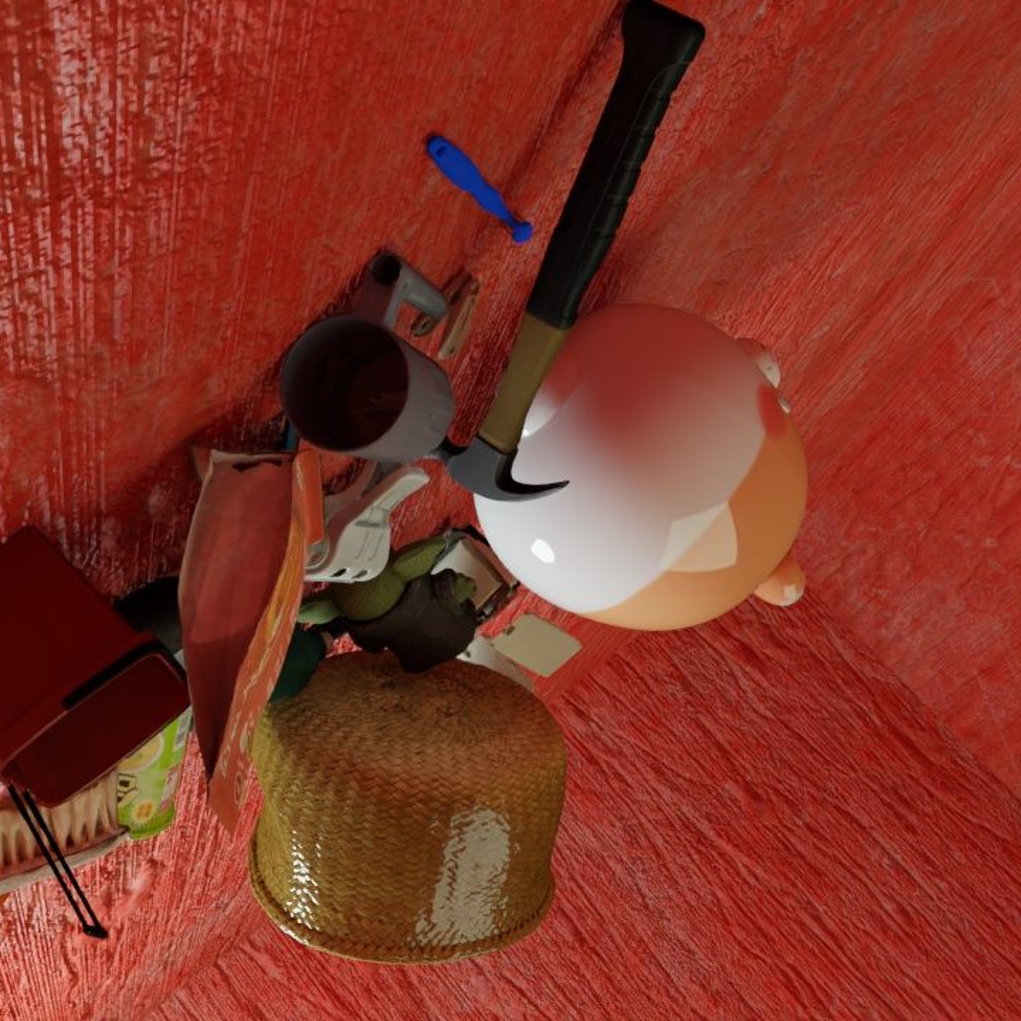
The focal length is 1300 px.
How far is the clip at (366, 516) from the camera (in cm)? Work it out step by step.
Edge pixels: (406, 464), (344, 584)
Real size parallel to the image plane ≈ 10.7 cm
Apparent size = sqrt((406 - 344)^2 + (584 - 464)^2) = 135 px
Depth = focal length * real size / apparent size = 1300 * 10.7 / 135 = 103.0 cm
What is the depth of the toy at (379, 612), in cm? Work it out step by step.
Edge pixels: (300, 621), (448, 542)
Real size parallel to the image plane ≈ 15.4 cm
Apparent size = sqrt((448 - 300)^2 + (621 - 542)^2) = 168 px
Depth = focal length * real size / apparent size = 1300 * 15.4 / 168 = 119.2 cm
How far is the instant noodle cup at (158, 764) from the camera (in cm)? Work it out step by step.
Edge pixels: (188, 704), (164, 830)
Real size parallel to the image plane ≈ 9.2 cm
Apparent size = sqrt((188 - 164)^2 + (830 - 704)^2) = 128 px
Depth = focal length * real size / apparent size = 1300 * 9.2 / 128 = 93.4 cm
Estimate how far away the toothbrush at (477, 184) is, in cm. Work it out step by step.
Edge pixels: (428, 137), (530, 238)
Real size parallel to the image plane ≈ 8.7 cm
Apparent size = sqrt((530 - 428)^2 + (238 - 137)^2) = 144 px
Depth = focal length * real size / apparent size = 1300 * 8.7 / 144 = 78.5 cm
